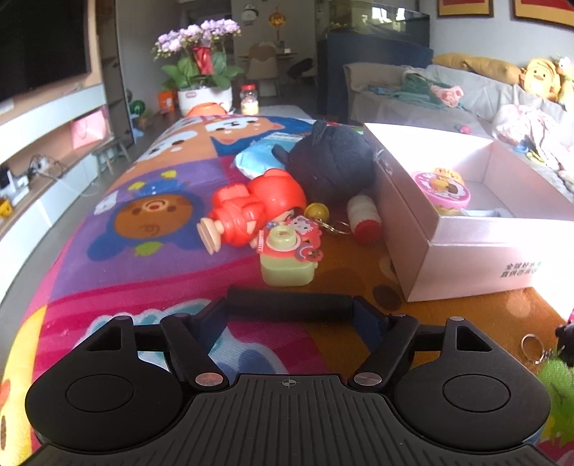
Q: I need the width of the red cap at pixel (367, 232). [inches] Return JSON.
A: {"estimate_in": 0.9}
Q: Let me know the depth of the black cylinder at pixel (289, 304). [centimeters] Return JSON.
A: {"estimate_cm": 14.7}
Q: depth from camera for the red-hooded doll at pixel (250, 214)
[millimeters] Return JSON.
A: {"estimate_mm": 190}
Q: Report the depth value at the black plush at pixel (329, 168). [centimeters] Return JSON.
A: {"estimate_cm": 21.5}
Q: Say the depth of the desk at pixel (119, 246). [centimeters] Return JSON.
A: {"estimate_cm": 20.7}
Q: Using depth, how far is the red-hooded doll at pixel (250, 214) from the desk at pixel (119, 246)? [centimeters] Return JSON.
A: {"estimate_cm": 12.8}
